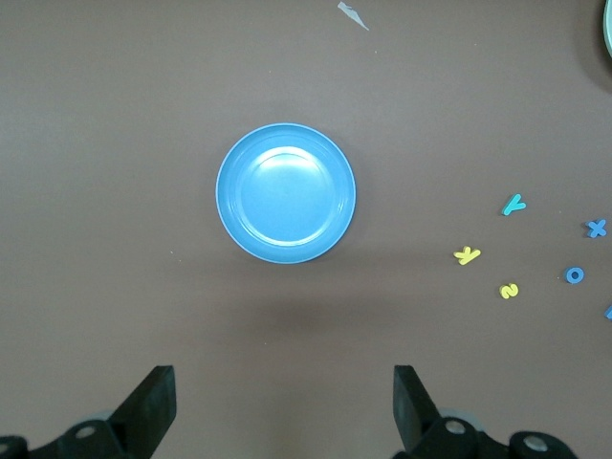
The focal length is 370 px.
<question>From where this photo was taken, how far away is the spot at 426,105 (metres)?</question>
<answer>Looks like 0.521 m.</answer>
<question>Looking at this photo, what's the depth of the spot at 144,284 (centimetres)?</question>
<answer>Approximately 57.1 cm.</answer>
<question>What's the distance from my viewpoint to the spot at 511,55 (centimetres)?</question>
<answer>50.9 cm, roughly.</answer>
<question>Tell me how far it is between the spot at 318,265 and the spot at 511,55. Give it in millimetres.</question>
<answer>roughly 399 mm</answer>
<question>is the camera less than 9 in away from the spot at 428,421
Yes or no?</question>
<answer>yes</answer>
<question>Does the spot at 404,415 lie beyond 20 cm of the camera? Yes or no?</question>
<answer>no</answer>
